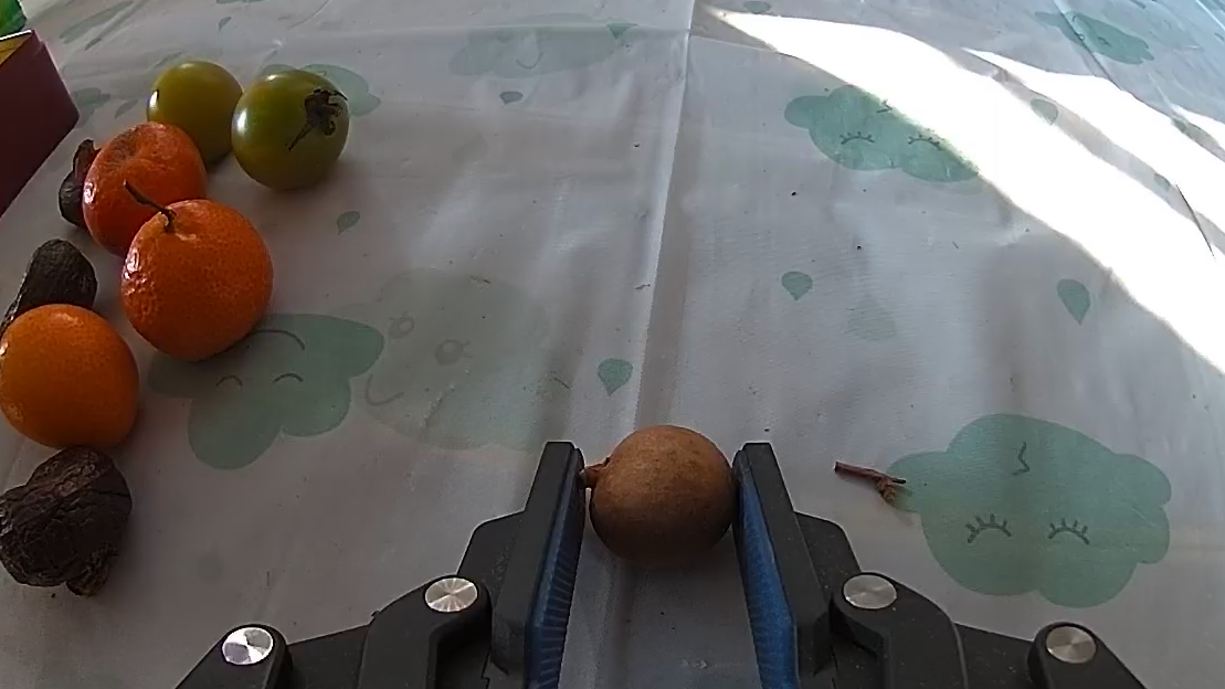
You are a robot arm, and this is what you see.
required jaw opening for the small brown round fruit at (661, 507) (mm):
25
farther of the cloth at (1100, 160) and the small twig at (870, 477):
cloth
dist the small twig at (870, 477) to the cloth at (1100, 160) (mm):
151
